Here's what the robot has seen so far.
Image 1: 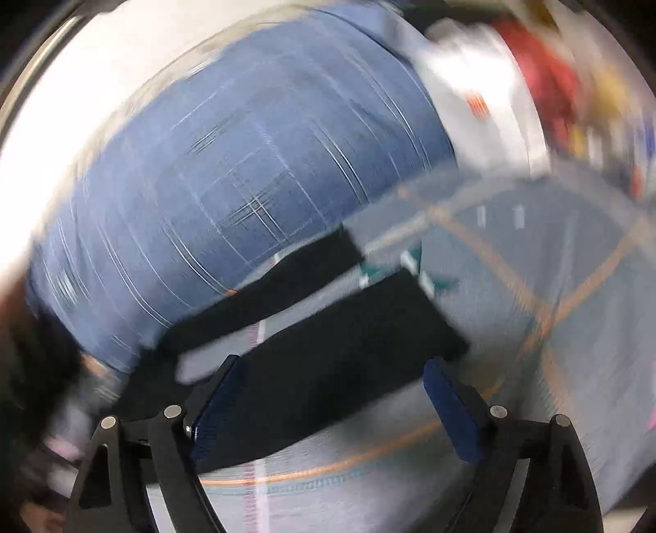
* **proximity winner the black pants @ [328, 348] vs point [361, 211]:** the black pants @ [328, 348]
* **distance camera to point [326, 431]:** 0.171m
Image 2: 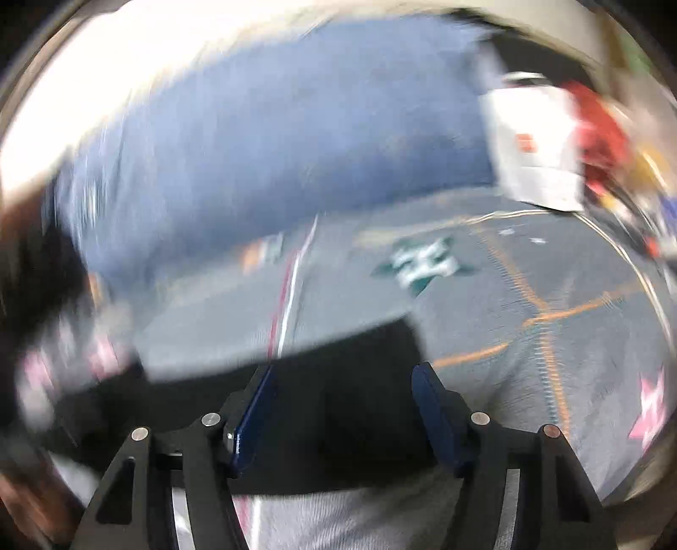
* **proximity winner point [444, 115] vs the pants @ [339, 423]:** the pants @ [339, 423]
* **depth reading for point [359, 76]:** 0.364m
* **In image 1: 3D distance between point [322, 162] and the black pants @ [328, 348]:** 0.304m
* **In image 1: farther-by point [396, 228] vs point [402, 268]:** 0.054m
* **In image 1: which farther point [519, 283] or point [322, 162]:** point [322, 162]
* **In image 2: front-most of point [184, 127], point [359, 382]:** point [359, 382]
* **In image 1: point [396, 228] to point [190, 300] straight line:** 0.399m
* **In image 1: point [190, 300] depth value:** 0.446m
